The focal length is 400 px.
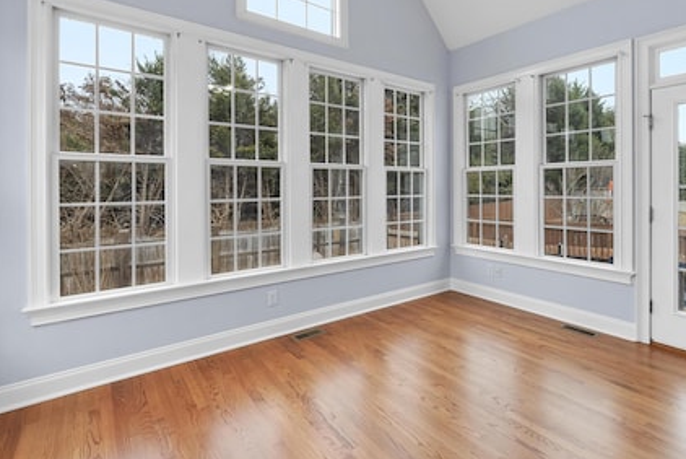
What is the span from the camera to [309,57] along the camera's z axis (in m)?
3.51

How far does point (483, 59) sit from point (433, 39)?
2.13ft

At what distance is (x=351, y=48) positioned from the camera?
12.5 feet

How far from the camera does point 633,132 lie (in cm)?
325

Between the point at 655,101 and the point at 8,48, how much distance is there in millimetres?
4557

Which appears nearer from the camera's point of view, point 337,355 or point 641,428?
point 641,428

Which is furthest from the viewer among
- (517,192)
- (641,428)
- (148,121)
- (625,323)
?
(517,192)

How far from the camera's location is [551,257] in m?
3.98

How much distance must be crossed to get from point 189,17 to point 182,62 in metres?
0.36

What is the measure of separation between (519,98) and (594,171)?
104 centimetres

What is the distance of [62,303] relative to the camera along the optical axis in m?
2.59

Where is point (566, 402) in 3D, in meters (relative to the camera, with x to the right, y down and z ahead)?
(1.33, 1.01, 2.49)

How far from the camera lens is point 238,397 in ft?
8.59

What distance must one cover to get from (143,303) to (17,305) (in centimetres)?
68

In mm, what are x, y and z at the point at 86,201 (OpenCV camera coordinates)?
(-1671, -204, 2674)

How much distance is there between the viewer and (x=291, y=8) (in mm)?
3458

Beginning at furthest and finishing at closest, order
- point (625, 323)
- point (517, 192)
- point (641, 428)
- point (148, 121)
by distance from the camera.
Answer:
point (517, 192), point (625, 323), point (148, 121), point (641, 428)

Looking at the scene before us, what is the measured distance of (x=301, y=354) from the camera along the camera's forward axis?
10.6 ft

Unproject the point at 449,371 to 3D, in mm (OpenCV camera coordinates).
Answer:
(748, 969, 2920)

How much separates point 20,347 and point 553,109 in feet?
15.1

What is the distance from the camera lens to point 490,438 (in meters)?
2.17

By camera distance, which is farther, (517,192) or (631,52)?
(517,192)

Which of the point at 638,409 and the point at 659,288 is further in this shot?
the point at 659,288
